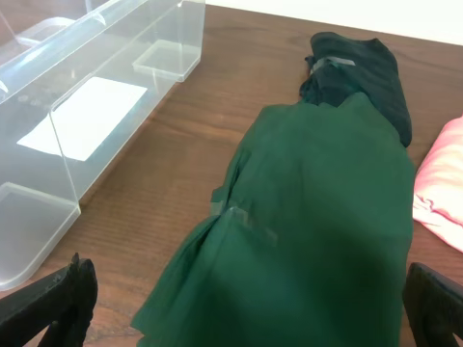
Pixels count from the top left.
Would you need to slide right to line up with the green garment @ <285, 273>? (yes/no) Yes.
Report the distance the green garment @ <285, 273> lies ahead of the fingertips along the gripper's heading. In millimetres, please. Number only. 77
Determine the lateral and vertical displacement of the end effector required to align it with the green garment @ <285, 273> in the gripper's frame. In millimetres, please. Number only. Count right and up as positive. [22, -65]
